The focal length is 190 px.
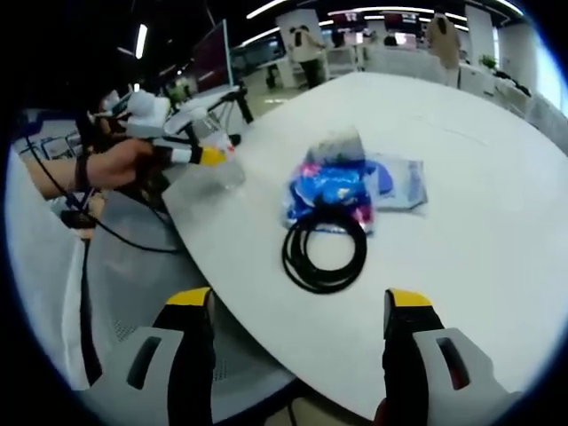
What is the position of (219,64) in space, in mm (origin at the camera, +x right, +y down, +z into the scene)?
(-218, -436, 413)

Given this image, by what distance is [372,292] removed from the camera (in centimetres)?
17.6

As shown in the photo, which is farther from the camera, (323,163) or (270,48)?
(270,48)

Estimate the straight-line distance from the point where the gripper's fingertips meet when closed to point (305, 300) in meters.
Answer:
0.080

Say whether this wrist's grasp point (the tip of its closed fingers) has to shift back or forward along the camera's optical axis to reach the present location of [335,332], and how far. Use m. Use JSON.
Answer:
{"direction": "forward", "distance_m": 0.032}

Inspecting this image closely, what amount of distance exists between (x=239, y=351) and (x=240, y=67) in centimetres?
526.2

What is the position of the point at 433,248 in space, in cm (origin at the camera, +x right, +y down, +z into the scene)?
(17.5, 5.0, 18.0)

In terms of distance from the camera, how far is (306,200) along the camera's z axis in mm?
262

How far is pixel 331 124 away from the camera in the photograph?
438 millimetres

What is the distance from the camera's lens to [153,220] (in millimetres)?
328

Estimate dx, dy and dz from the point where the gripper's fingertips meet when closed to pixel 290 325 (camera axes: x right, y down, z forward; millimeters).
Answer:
(-13, 72, 49)

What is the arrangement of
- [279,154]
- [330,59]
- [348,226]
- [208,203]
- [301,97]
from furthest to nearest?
[330,59]
[301,97]
[279,154]
[208,203]
[348,226]

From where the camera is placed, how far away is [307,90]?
3037mm

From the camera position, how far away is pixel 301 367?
14.1 cm

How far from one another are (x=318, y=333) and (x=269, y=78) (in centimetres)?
486.4

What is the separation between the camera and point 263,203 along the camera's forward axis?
312mm

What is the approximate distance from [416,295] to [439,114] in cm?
56.4

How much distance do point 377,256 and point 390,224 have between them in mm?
49

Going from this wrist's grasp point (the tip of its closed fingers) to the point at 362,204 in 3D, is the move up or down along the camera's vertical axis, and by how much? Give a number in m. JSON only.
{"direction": "up", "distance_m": 0.060}

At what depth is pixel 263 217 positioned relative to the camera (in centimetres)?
29.2

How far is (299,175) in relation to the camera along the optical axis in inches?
10.97

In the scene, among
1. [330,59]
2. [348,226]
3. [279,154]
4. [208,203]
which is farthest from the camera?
[330,59]

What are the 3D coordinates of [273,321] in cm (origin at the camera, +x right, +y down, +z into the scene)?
(-2.0, 12.7, 18.3)

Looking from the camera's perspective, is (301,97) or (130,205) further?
(301,97)

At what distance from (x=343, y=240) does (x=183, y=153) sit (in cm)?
26.1

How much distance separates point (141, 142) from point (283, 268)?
0.900ft
